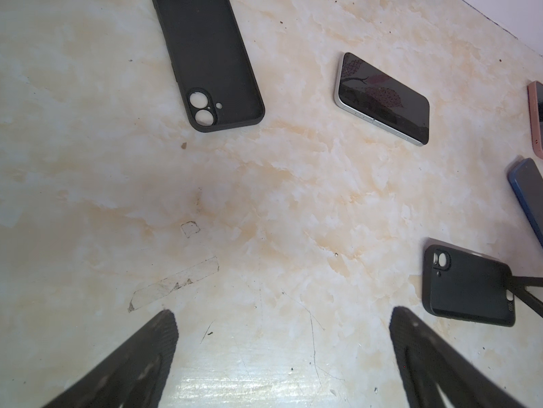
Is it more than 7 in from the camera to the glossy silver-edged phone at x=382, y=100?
Yes
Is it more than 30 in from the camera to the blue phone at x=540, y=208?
No
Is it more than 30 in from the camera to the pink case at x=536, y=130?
No
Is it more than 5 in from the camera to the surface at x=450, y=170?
Yes
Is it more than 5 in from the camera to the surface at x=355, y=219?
Yes
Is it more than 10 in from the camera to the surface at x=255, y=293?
No
